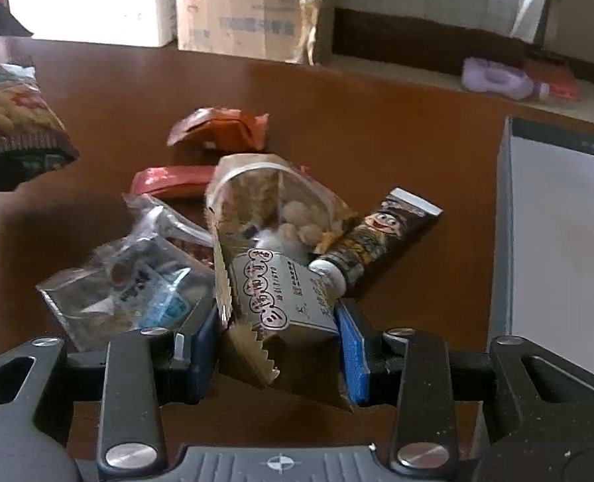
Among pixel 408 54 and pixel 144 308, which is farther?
pixel 408 54

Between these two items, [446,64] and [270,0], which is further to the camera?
[446,64]

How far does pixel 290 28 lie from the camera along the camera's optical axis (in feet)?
4.718

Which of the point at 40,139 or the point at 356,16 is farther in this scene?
the point at 356,16

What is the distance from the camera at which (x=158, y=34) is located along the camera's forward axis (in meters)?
1.768

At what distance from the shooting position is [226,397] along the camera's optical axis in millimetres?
207

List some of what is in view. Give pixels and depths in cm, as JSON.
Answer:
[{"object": "flat red bar", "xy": [174, 182], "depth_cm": 31.4}, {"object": "tan nut packet", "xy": [270, 215], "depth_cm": 27.2}, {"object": "orange packet", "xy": [220, 129], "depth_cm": 35.4}, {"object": "dark tube", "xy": [386, 238], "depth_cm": 27.3}]

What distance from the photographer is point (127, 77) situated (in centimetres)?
47.7

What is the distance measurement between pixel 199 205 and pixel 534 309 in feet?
0.693

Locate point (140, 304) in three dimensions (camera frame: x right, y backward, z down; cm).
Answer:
(-7.3, -22.4, 3.1)

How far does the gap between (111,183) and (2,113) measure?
0.100 meters

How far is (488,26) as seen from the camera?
1.577m

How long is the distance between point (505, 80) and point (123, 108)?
149.4cm

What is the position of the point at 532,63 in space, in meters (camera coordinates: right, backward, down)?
(0.950, -1.723, -0.686)

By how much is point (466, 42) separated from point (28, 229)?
1738 millimetres

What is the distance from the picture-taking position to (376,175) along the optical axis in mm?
344

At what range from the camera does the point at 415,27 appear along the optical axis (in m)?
1.679

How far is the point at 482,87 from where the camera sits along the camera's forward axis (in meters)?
1.569
